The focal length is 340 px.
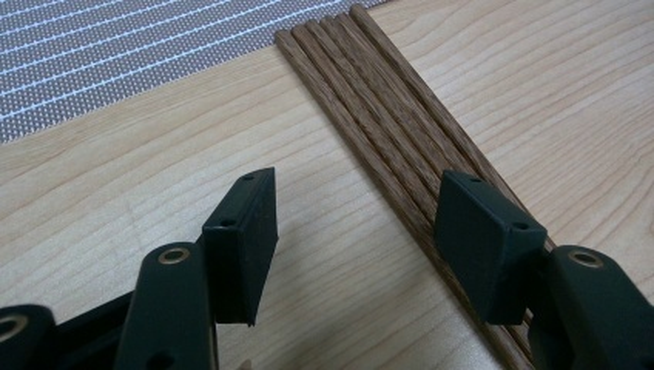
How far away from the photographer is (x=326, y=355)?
99 millimetres

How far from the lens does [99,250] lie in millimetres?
111

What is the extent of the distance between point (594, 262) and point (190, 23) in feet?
0.58

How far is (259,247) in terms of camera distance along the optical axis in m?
0.08

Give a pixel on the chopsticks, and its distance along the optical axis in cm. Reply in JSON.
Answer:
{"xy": [386, 116], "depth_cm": 13.1}

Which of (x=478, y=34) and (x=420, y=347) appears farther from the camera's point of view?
(x=478, y=34)

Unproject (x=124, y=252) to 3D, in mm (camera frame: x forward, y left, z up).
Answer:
(111, 68, -22)

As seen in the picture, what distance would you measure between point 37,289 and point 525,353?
0.15 metres

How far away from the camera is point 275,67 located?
0.484ft

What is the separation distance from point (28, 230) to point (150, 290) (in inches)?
3.58

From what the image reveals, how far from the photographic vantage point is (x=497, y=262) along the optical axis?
0.07 metres

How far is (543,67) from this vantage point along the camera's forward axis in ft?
0.49

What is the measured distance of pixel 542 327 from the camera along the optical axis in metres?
0.07

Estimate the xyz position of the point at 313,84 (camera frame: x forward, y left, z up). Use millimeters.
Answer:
(138, 5, 42)

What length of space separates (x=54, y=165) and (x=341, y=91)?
4.45 inches

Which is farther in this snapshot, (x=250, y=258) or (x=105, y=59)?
(x=105, y=59)

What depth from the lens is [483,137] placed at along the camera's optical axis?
0.438ft

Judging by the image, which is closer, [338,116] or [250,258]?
[250,258]
